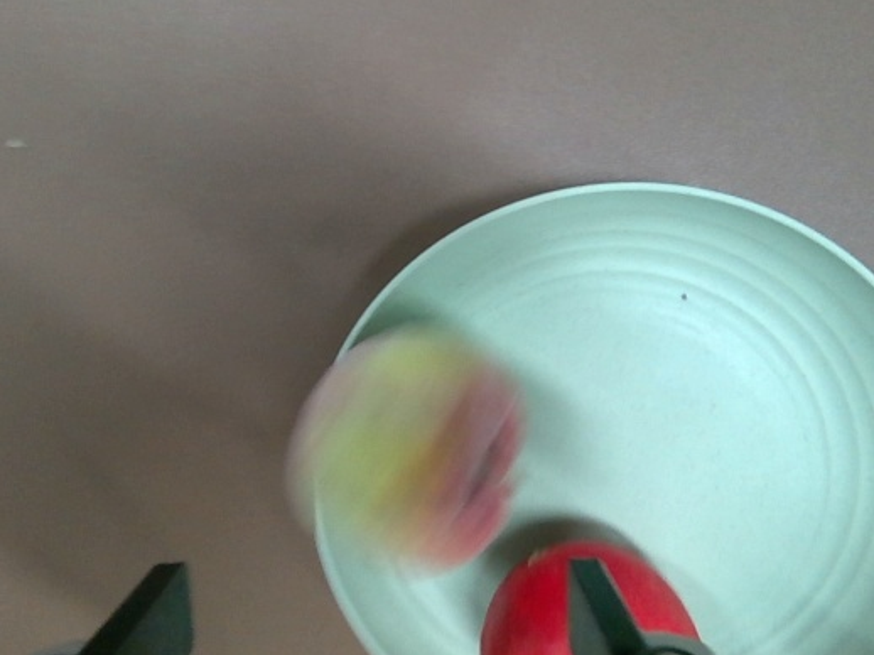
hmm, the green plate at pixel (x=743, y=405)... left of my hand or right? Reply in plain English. The side of the gripper that the green plate is on is the right.
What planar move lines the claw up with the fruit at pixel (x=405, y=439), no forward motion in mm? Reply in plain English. The in-plane displacement between the gripper axis and the fruit at pixel (x=405, y=439) amounts to 6 mm to the right and 21 mm up.
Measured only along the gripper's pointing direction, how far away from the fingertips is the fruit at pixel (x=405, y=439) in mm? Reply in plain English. The forward offset of the fruit at pixel (x=405, y=439) from the gripper's fingertips along the tool axis is 51 mm.
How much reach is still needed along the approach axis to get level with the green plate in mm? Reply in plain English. The axial distance from the jaws to the green plate is 72 mm.
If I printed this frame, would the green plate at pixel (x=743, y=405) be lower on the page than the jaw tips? No.
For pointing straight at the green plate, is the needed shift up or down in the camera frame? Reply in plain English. In my own camera frame, to point at the green plate I have to go up.
